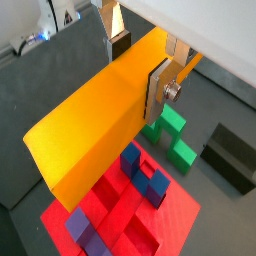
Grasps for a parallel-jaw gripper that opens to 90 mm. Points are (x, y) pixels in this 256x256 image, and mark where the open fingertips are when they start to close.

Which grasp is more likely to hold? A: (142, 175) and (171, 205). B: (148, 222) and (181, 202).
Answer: A

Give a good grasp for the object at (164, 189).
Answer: [[146, 178], [167, 201]]

